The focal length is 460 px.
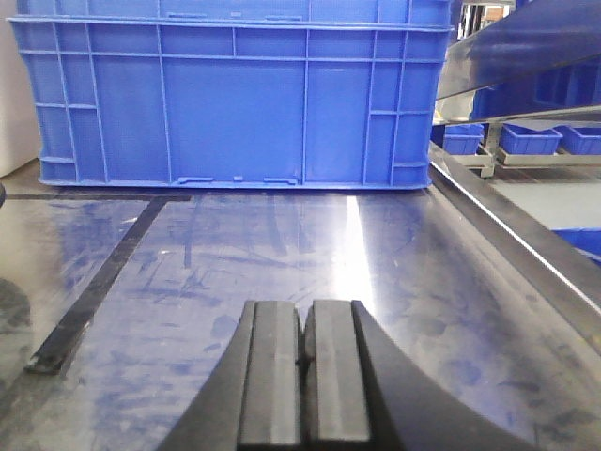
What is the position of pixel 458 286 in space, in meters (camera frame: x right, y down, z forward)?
(0.110, 0.051, 0.325)

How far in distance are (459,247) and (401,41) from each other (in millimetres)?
203

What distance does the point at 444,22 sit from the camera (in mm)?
443

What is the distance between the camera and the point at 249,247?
0.37 meters

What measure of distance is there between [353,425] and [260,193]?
421mm

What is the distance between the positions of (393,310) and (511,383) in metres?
0.08

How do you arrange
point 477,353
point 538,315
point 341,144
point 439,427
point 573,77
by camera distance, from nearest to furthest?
1. point 439,427
2. point 477,353
3. point 538,315
4. point 573,77
5. point 341,144

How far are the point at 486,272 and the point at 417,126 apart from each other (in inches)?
7.44

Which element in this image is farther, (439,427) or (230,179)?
(230,179)

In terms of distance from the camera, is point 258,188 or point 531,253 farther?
point 258,188

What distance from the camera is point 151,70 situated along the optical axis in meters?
0.45

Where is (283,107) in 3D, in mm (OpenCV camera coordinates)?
(-16, -105, 465)

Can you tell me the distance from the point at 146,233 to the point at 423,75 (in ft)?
0.99

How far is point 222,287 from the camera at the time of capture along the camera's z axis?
0.32 metres

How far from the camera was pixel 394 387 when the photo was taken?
77mm

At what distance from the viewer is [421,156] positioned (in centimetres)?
49.0

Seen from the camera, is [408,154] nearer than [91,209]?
No

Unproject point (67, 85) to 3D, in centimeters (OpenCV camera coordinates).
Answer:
(-22.3, -12.2, 45.1)

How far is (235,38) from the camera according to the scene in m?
0.44

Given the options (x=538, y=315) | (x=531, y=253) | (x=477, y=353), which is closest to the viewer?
(x=477, y=353)

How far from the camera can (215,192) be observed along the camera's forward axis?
490mm

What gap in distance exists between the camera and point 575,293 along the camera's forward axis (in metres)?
0.29

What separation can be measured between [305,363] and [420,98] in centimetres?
42.1
